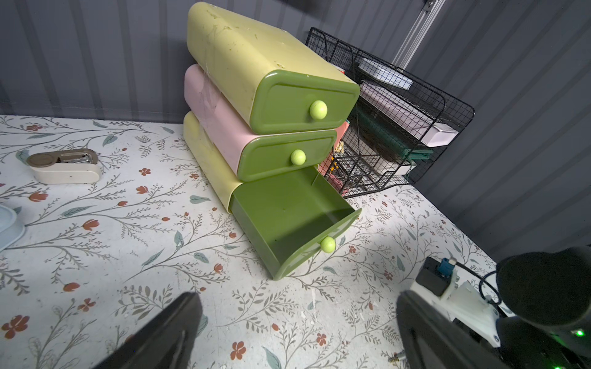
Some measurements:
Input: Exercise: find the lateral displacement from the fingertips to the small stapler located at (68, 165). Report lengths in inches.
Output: 12.0 inches left.
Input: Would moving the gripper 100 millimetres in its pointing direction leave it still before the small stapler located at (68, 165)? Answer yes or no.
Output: Yes.
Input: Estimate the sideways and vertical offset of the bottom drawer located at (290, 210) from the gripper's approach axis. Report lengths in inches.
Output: 0.4 inches left and 5.1 inches down.
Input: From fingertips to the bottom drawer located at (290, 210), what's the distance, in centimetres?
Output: About 29.5 centimetres.
